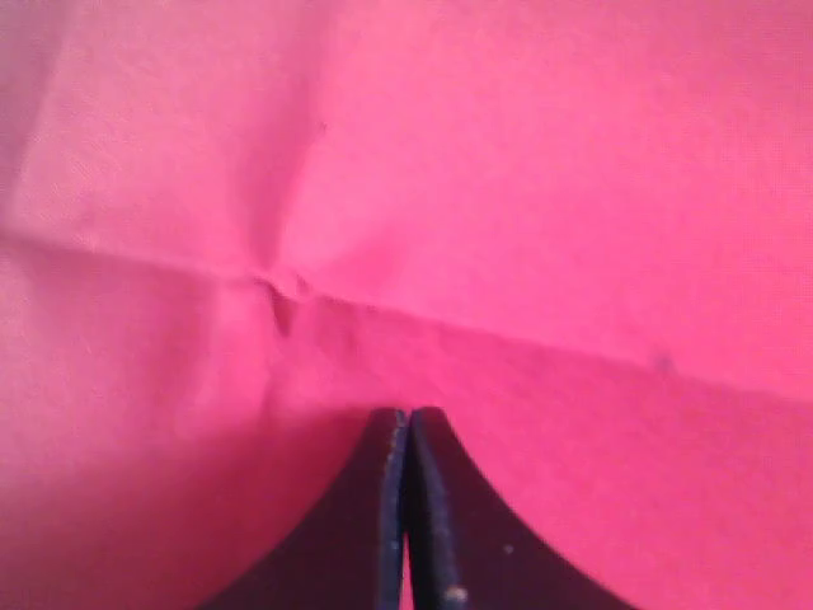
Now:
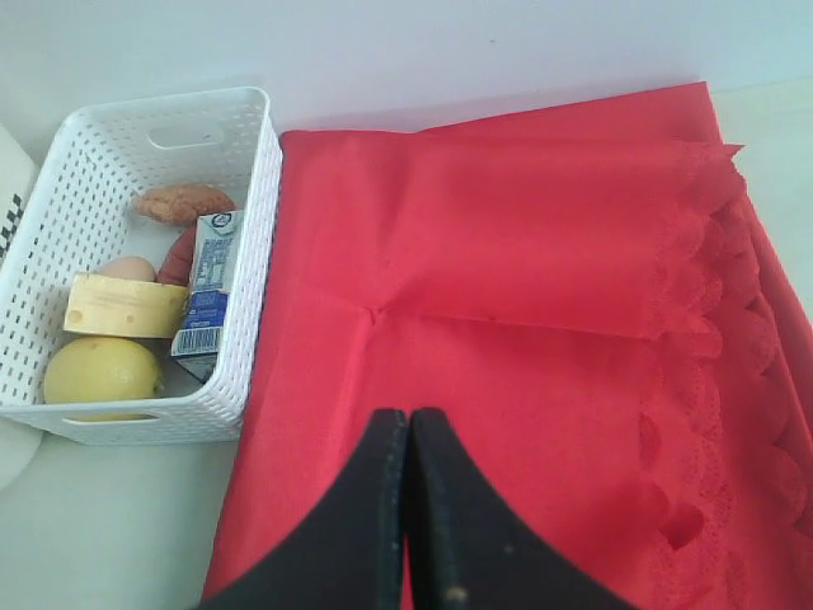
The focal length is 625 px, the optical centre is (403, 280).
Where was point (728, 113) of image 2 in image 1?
out of view
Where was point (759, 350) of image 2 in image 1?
out of view
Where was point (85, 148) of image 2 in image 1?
out of view
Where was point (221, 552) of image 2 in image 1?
out of view
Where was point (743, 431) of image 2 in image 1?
out of view
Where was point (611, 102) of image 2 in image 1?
out of view
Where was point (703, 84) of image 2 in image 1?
out of view
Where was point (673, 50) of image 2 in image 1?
out of view
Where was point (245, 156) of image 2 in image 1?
out of view
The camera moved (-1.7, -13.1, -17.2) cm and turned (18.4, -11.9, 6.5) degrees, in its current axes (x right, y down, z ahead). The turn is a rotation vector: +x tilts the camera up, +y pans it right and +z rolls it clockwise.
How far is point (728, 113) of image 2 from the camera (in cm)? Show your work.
In image 1: out of view, so can't triangulate
Depth by eye ≈ 43.3 cm
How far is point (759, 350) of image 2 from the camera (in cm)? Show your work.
In image 1: out of view, so can't triangulate
Depth by eye ≈ 33.0 cm
